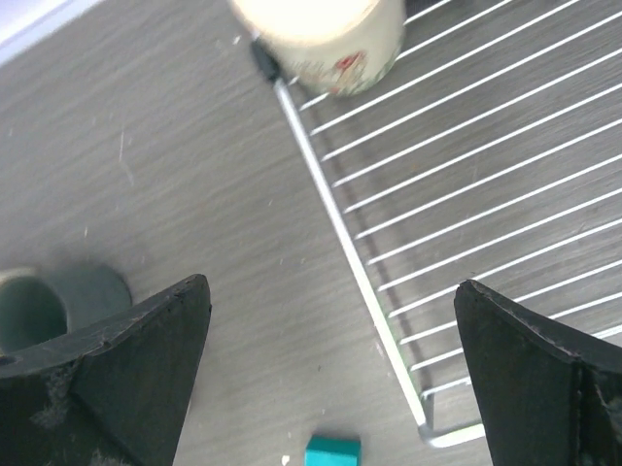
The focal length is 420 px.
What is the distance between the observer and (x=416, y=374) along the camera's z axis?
383 millimetres

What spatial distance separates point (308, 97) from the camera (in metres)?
0.396

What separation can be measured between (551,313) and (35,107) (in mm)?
566

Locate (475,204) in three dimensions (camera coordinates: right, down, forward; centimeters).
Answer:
(14.5, -2.5, 36.1)

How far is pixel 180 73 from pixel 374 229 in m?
0.250

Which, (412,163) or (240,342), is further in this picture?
(240,342)

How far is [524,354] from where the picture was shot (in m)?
0.092

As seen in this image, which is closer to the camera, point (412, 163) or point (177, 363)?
point (177, 363)

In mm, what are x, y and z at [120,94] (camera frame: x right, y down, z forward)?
(-198, -144, 451)

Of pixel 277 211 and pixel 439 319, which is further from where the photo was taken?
pixel 277 211

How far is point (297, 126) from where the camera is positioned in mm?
331

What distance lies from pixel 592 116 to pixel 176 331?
14.43 inches

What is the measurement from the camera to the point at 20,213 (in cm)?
49.3

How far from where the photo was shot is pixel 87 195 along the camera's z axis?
1.534 feet

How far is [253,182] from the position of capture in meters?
0.416

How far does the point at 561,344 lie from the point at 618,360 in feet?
0.037

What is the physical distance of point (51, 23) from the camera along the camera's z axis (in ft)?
1.535
